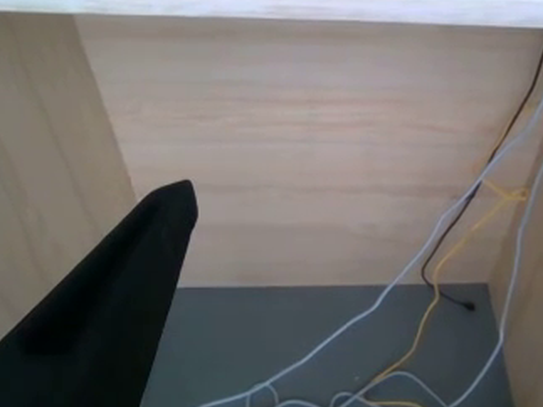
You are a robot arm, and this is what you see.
How far back from the lens is the point at (345,318)? 123.5cm
How far away does the point at (195,313) sit from the point where this was shot? 129.1cm
Could you figure out which of the point at (369,337) and the point at (120,52) is farther away? the point at (369,337)
